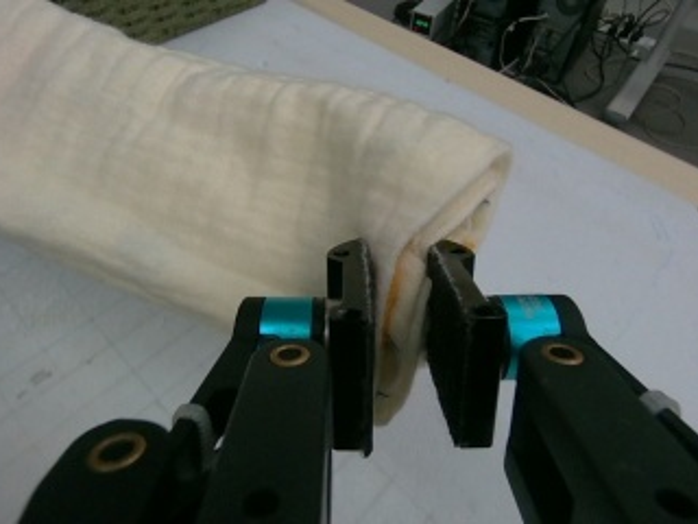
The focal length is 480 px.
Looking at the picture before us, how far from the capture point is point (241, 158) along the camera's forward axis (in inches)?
5.55

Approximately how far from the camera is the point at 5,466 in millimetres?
191

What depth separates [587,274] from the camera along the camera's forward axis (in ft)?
0.873

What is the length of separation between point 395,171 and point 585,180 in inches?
9.91

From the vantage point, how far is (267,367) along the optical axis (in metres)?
0.065

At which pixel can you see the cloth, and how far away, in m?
(155, 164), 0.145 m

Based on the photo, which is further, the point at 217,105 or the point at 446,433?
the point at 446,433

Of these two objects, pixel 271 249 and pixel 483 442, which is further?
pixel 271 249

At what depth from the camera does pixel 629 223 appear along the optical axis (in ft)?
0.956

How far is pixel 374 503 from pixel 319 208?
0.128 metres

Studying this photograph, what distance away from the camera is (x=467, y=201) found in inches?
4.66

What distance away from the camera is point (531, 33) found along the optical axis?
149.3 cm

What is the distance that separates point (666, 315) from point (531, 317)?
0.223 m

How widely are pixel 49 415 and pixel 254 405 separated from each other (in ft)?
0.641

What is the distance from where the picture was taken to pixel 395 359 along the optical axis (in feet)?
0.331

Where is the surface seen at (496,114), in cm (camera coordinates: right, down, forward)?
(11.0, -11.0, 35.5)

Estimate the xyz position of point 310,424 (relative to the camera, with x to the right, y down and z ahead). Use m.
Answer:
(-0.004, 0.019, 0.054)
